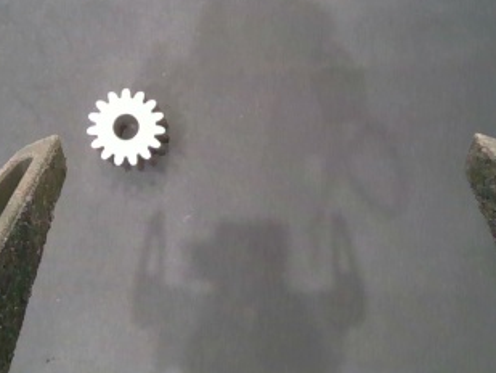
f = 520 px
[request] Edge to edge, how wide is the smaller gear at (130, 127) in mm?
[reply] About 41 mm.
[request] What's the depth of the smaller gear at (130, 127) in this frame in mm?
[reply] About 299 mm.
